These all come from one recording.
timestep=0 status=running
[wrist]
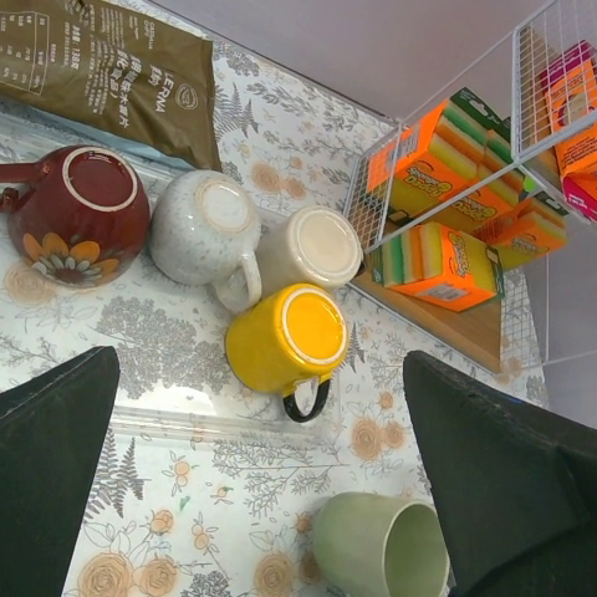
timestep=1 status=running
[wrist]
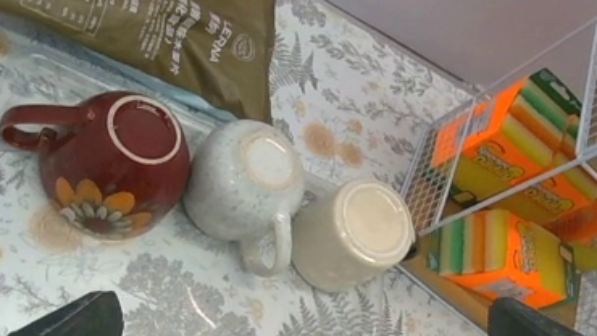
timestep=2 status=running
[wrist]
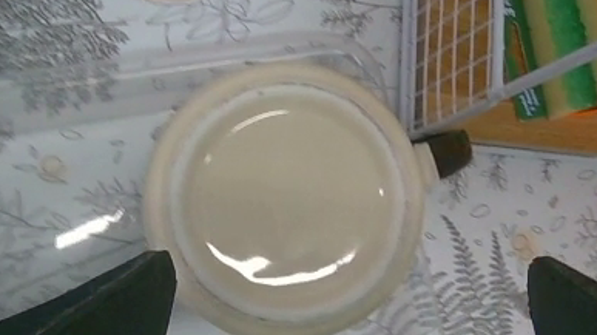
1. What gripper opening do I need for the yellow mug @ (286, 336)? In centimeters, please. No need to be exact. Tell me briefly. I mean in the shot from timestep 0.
9 centimetres or so.
